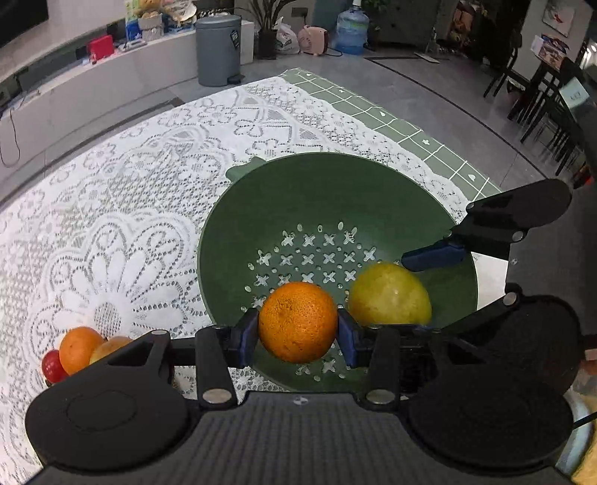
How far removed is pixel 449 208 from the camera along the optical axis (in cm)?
33.7

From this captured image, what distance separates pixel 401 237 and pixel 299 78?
0.45 m

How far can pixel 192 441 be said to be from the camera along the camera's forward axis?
4.4 centimetres

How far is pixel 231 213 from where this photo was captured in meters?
0.20

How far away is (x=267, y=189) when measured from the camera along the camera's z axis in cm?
22.9

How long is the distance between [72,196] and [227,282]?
289mm

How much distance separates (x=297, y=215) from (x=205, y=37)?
4.679ft

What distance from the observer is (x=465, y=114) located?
157.7 cm

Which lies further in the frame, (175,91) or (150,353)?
(175,91)

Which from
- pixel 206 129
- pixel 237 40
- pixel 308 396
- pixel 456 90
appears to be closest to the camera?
pixel 308 396

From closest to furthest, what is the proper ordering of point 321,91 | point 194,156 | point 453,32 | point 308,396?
point 308,396 < point 194,156 < point 321,91 < point 453,32

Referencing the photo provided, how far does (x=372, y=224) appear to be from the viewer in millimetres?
270

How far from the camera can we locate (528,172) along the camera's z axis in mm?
1316

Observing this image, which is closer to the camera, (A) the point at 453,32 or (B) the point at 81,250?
(B) the point at 81,250

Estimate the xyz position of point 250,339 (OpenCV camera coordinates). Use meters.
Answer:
(-0.022, 0.041, 0.120)

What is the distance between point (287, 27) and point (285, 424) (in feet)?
7.43

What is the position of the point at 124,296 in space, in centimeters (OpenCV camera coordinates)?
(-16.6, 4.5, 22.4)

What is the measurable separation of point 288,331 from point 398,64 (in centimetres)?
265.4

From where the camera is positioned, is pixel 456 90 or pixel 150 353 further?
pixel 456 90

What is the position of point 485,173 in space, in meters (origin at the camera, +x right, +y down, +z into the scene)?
(0.963, -0.394, 1.175)

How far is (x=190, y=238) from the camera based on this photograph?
10.58 inches

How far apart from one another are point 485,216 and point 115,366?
20.3 cm

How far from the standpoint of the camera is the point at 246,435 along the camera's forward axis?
0.05m
